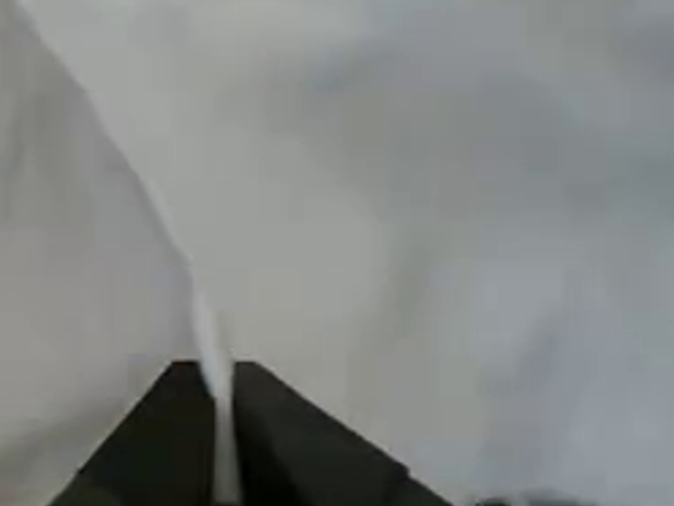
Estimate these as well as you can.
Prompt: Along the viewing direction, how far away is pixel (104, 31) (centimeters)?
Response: 18.2

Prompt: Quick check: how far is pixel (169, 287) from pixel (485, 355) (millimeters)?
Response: 85

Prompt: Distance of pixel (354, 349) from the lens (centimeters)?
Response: 21.1

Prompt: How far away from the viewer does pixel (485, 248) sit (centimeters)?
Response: 23.0

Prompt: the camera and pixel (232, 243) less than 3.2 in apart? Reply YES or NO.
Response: NO

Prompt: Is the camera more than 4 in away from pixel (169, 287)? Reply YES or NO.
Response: YES

